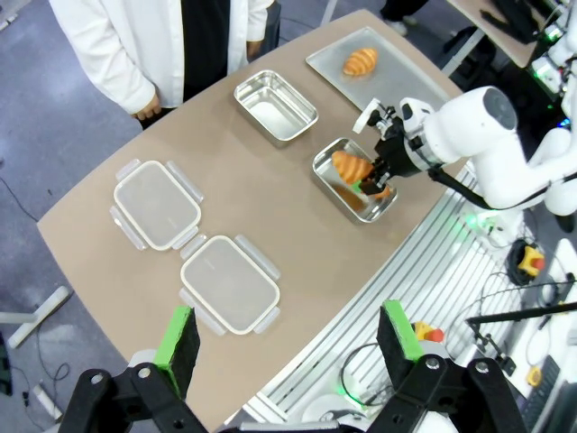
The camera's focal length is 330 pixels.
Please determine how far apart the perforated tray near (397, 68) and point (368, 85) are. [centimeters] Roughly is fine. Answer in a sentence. The distance separating the perforated tray near (397, 68) and point (368, 85) is roughly 15cm.
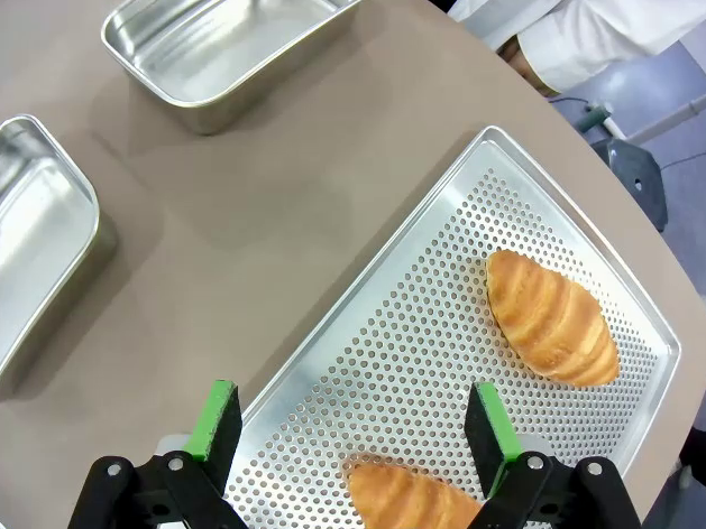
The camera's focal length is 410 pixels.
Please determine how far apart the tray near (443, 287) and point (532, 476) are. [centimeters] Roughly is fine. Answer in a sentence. The distance separating the tray near (443, 287) and point (532, 476) is roughly 20cm.
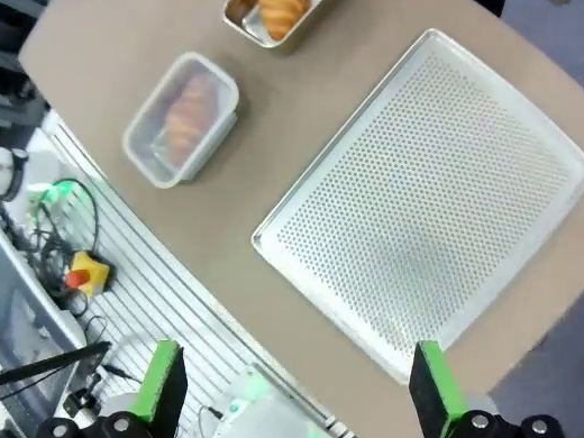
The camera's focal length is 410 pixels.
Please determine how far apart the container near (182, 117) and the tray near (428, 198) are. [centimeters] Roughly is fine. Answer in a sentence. The distance separating the container near (182, 117) and the tray near (428, 198) is roughly 37cm.
